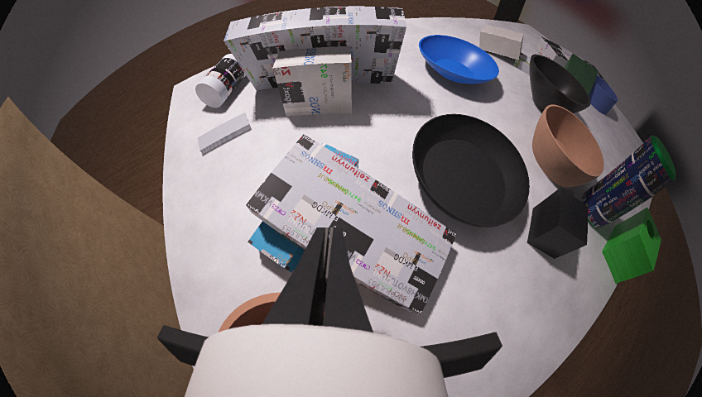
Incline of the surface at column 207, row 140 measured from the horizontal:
1°
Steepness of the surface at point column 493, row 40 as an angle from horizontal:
89°
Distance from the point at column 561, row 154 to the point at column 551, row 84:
0.112 meters
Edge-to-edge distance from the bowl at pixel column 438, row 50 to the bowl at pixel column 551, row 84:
0.051 meters
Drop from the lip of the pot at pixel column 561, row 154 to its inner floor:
0.045 meters
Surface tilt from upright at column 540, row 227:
0°
